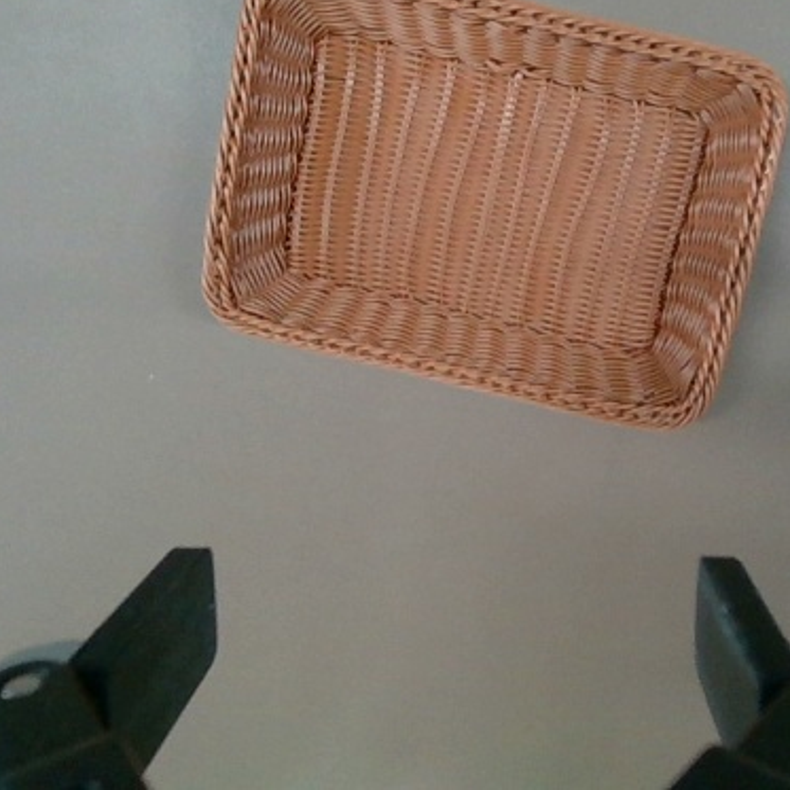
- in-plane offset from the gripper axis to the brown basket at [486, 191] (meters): left: 0.006 and up: 0.095
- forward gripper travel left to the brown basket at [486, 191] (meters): 0.421
